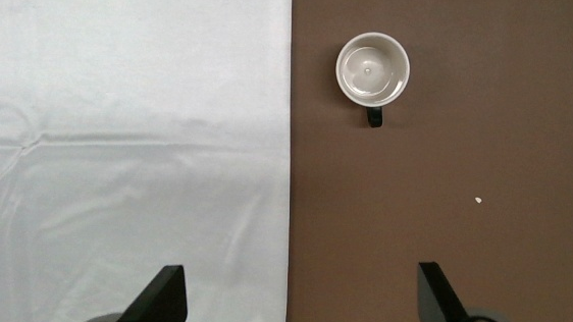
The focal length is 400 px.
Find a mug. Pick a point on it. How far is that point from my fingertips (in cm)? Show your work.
Where the fingertips would meet: pixel (302, 269), depth: about 16.4 cm
Mug: pixel (372, 67), depth: about 58.7 cm
Forward = object depth - fingertip depth = 58.7 - 16.4 = 42.3 cm
Right of the fingertips: about 7.6 cm
Down from the fingertips: about -14.6 cm
Total distance = sqrt(forward^2 + right^2 + down^2) = sqrt(42.3^2 + 7.6^2 + (-14.6)^2) = 45.4 cm
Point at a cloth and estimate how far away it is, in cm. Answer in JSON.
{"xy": [146, 30], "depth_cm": 59.1}
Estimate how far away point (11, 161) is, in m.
0.615
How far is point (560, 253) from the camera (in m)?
0.616
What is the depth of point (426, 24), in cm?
58.2
